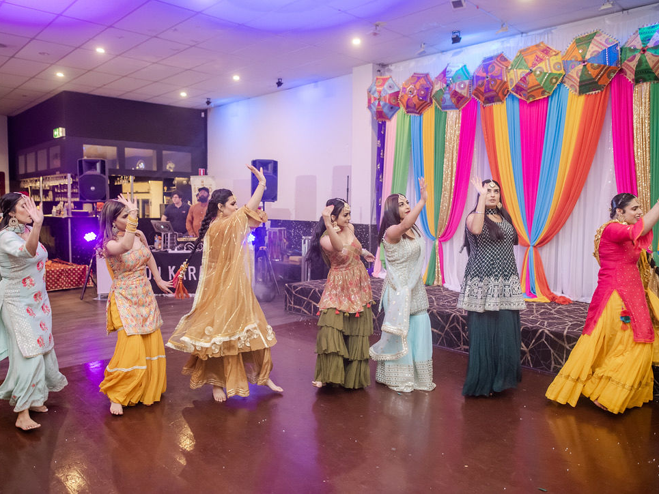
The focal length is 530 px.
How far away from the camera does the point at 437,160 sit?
676cm

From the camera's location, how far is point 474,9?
5.49m

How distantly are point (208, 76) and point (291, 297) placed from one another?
3906 millimetres

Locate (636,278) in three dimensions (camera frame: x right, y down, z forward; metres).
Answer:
(2.03, 0.21, 3.57)

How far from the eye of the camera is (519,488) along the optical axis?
264cm

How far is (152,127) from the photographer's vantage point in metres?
10.5

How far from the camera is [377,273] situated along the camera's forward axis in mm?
7419

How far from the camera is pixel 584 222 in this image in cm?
570

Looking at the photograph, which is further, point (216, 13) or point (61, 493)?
point (216, 13)

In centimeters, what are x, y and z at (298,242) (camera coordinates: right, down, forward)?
(-54, -8, 913)

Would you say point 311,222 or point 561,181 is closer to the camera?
point 561,181

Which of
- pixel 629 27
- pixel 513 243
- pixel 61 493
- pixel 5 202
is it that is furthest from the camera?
pixel 629 27

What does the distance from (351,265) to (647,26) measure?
367 centimetres

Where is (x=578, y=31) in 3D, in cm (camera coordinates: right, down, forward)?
(266, -231, 577)

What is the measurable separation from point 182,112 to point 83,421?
8.58 m

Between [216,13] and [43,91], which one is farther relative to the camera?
[43,91]

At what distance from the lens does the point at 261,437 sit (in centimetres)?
317

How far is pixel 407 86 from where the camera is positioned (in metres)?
6.85

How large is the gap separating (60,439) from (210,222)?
5.31 ft

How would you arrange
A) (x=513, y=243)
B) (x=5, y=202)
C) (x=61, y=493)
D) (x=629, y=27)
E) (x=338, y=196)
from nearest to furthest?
(x=61, y=493)
(x=5, y=202)
(x=513, y=243)
(x=629, y=27)
(x=338, y=196)

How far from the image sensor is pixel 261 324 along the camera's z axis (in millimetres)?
3723

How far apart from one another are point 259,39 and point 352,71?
185 cm

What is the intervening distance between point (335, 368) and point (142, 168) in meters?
7.90
